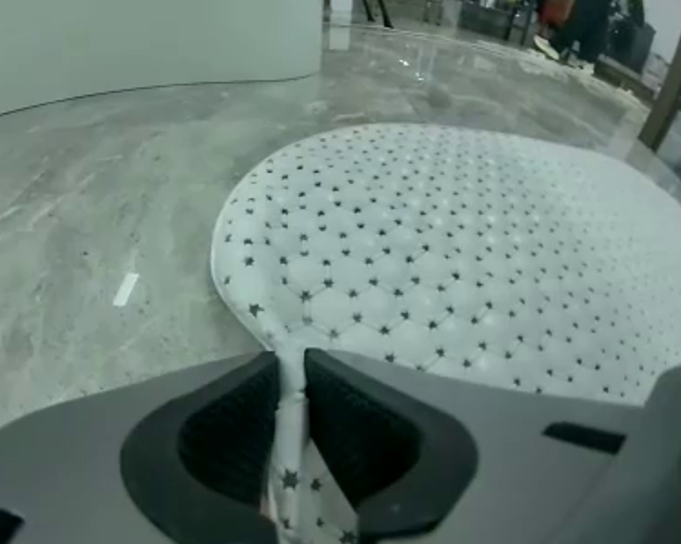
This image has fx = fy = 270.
Query: Order the point at x=263, y=324 and the point at x=508, y=139 by distance to the camera: which is closest?
Result: the point at x=263, y=324
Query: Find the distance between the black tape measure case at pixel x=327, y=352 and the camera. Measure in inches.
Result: not in the image
Query: mat visible?
Result: yes
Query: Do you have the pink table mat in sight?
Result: no
Query: In three-dimensional space, how far apart are the point at x=518, y=364 and the point at x=452, y=350? Measure in inches.
Result: 1.3 inches
